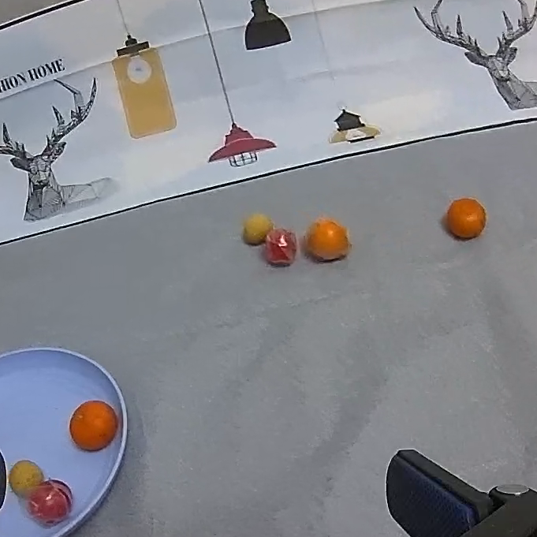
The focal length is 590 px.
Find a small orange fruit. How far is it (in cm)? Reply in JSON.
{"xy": [94, 423], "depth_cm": 42.2}
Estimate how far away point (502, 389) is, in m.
0.38
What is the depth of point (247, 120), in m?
0.70
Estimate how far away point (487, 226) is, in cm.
49.8
